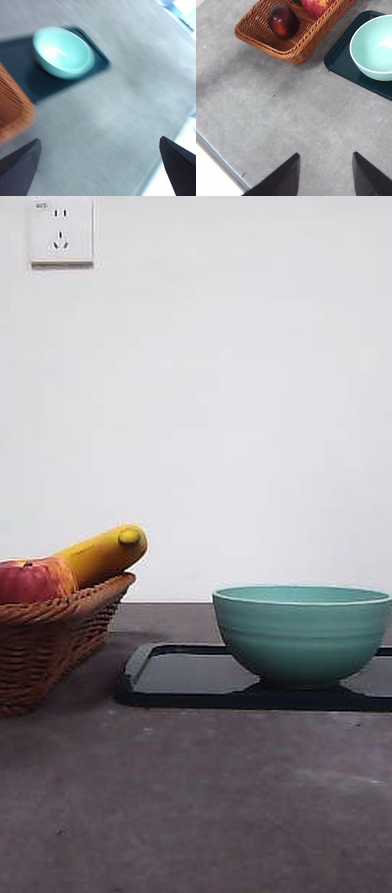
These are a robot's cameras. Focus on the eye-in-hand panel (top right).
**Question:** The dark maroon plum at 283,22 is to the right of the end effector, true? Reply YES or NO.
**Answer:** NO

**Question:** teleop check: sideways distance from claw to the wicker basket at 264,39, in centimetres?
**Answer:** left by 14.5 cm

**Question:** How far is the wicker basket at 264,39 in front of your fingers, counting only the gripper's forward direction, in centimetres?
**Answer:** 42.0 cm

